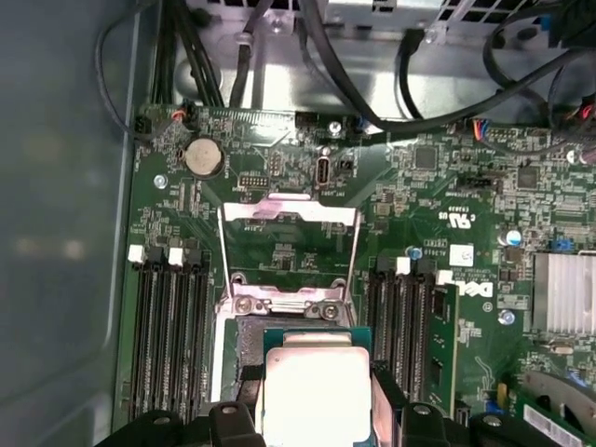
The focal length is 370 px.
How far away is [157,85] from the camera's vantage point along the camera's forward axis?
0.729ft

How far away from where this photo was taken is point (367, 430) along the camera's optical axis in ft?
0.481

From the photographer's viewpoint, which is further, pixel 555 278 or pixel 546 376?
pixel 555 278

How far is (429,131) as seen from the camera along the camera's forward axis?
0.680 feet

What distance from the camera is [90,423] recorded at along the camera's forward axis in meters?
0.184

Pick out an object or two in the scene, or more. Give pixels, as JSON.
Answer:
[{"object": "cpu cover", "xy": [288, 209]}]

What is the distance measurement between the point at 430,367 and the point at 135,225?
175 mm

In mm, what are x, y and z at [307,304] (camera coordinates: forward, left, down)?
(195, -6, 41)

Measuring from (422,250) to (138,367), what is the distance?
16.7 centimetres

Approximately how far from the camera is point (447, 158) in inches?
8.13

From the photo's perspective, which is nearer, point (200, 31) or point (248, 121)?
point (248, 121)

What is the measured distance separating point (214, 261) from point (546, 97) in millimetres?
213

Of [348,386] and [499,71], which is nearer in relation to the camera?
[348,386]

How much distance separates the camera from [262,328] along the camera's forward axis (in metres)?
0.196

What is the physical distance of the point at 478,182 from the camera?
198mm

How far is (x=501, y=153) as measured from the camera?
0.206 metres

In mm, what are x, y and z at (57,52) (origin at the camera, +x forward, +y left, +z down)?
(141, 92, -67)

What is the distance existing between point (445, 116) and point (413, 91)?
3.2 centimetres
